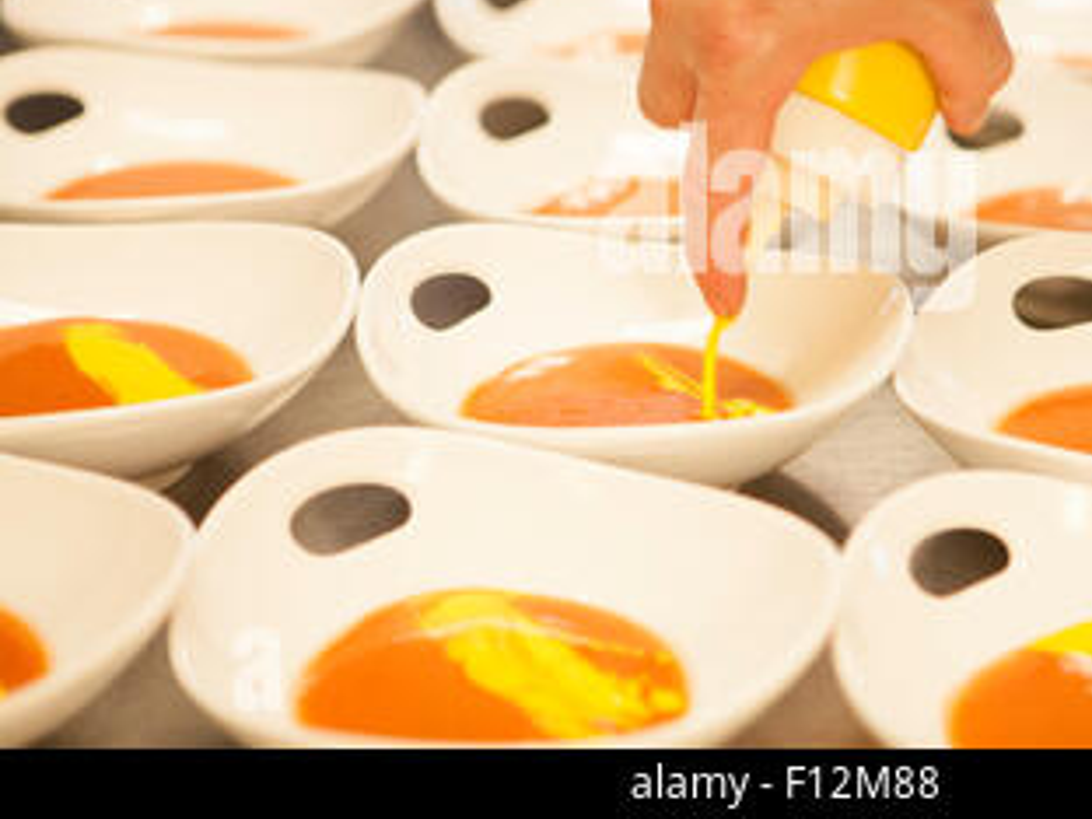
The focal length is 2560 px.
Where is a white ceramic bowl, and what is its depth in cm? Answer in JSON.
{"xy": [498, 540], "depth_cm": 79.1}
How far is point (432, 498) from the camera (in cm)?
79.3
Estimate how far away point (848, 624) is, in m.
0.729
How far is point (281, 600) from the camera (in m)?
0.768
